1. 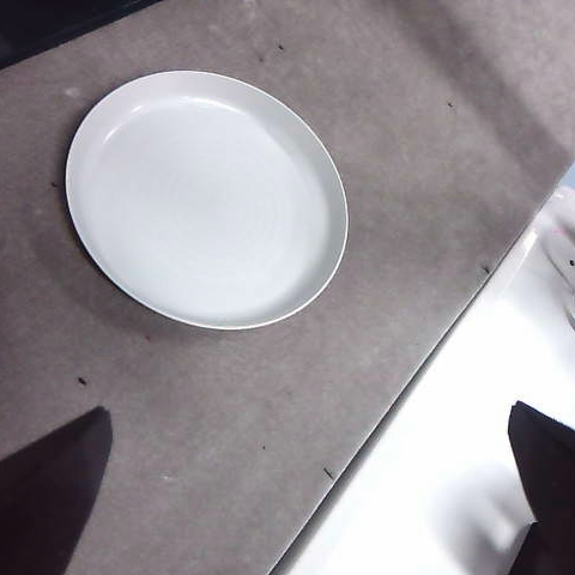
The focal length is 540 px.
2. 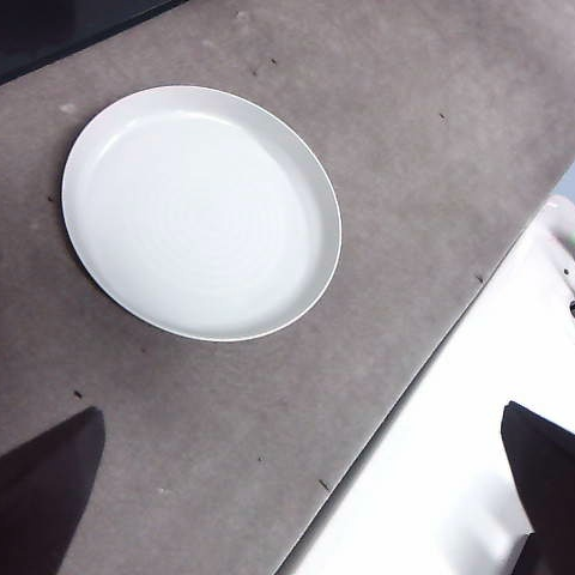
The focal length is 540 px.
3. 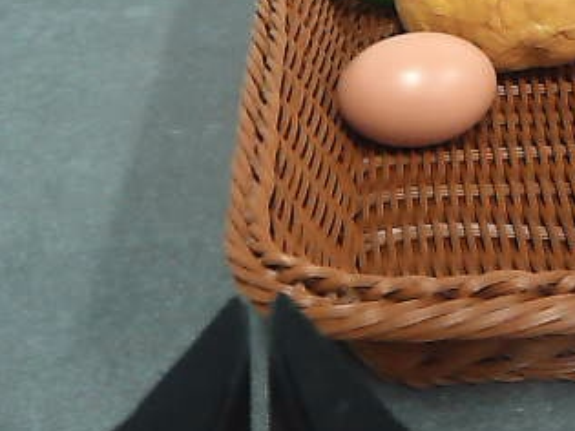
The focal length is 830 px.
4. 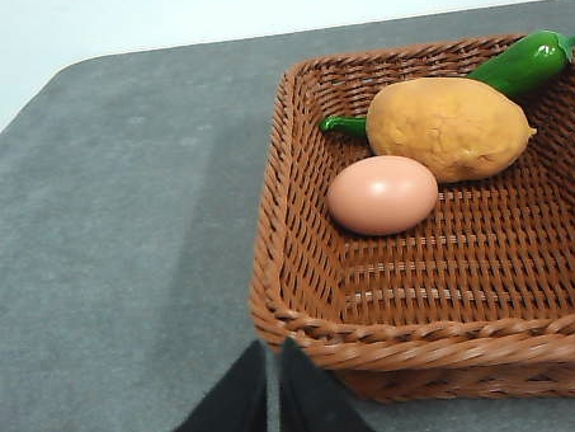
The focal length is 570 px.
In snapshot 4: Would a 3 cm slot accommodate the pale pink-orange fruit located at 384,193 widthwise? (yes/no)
no
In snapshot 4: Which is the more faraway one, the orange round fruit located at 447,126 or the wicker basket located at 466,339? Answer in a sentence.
Out of the orange round fruit located at 447,126 and the wicker basket located at 466,339, the one further from the camera is the orange round fruit.
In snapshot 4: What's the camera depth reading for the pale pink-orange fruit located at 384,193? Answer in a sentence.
In camera coordinates, the pale pink-orange fruit located at 384,193 has a depth of 30 cm.
